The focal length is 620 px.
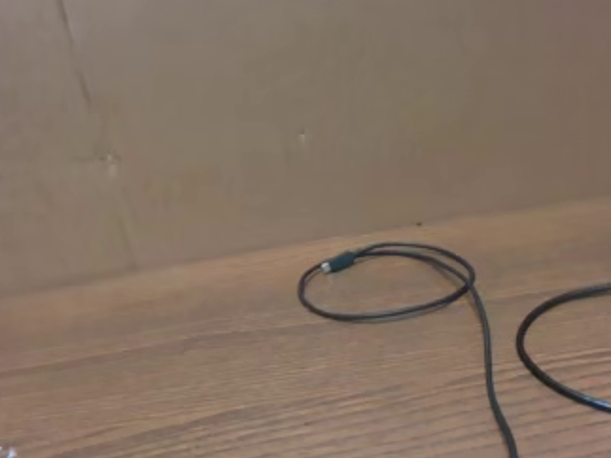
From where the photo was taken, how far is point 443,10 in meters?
0.56

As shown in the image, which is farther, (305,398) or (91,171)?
(91,171)

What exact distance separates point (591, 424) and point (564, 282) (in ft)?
0.54

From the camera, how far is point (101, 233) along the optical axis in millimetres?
633

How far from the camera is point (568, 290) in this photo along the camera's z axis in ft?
1.55

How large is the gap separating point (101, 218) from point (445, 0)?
391 millimetres

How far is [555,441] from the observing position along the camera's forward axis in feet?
1.08

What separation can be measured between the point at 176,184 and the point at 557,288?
36.4cm

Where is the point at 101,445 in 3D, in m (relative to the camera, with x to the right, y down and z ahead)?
(-0.133, 0.141, 0.391)

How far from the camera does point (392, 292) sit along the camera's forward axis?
51.3cm

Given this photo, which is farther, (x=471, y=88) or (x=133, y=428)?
(x=471, y=88)

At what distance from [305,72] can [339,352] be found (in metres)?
0.27

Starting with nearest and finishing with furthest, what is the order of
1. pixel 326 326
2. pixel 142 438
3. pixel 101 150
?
pixel 142 438
pixel 326 326
pixel 101 150

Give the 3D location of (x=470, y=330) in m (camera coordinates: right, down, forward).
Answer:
(0.119, 0.074, 0.444)

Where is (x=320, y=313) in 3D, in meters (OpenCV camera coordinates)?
(0.012, 0.069, 0.499)

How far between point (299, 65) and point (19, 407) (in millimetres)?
374

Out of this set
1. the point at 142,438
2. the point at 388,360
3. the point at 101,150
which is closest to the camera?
the point at 142,438

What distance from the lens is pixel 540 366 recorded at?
0.39 meters

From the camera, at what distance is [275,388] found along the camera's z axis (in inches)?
16.41

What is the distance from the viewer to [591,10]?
0.56 metres

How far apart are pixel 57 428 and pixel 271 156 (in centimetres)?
31.5

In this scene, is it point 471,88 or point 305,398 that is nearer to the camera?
point 305,398

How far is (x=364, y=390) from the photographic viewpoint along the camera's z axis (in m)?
0.40
